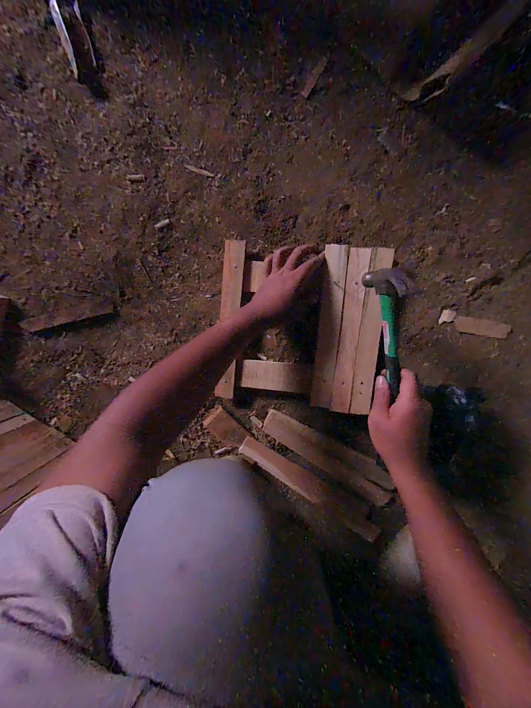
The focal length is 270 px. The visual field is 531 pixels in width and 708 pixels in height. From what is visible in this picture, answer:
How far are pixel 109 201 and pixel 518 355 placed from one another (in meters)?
0.775

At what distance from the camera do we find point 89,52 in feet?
1.469

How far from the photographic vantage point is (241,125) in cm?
44.9

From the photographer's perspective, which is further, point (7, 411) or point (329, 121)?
point (7, 411)

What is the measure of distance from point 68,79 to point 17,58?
94mm

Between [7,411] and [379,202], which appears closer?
[379,202]

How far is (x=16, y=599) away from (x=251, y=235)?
19.73 inches

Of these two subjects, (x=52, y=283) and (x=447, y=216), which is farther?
(x=52, y=283)

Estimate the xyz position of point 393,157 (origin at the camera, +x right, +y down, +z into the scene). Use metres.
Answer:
(0.209, -0.320, 0.437)

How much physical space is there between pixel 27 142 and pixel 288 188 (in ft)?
1.546

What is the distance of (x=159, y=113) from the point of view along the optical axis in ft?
1.511

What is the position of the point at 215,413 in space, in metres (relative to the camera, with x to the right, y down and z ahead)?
(-0.101, 0.119, 0.542)

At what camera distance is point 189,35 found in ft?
1.374

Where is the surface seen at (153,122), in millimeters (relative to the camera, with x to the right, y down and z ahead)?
(-196, -404, 465)

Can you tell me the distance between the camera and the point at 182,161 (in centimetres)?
47.3

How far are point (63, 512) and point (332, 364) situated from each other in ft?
1.359

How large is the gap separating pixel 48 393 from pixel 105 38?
63.7 cm

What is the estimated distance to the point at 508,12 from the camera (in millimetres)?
336

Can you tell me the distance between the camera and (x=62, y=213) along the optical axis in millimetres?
493

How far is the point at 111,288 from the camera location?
52.2 cm

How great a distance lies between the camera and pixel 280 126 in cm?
44.8
